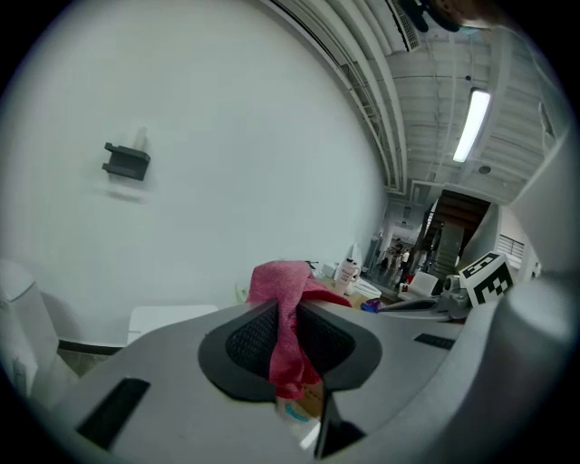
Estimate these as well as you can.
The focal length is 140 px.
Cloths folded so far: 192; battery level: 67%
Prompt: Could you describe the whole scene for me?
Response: A gripper with dark jaws holds a pinkish-red cloth in front of a large, plain white wall. To the right, a cluttered table and a white chair sit in an indoor space with a long bright ceiling light and exposed beams. A black-and-white patterned marker is also visible on the right side.

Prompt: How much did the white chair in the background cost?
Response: Can't tell from a photo.

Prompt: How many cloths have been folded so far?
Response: So far, 192 cloths have been folded.

Prompt: Which would the camera see as farther away: the cloth located at (283, 284) or the spot at (387, 170)?
Response: the spot at (387, 170)

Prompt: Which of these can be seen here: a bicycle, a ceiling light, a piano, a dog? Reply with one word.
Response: Light

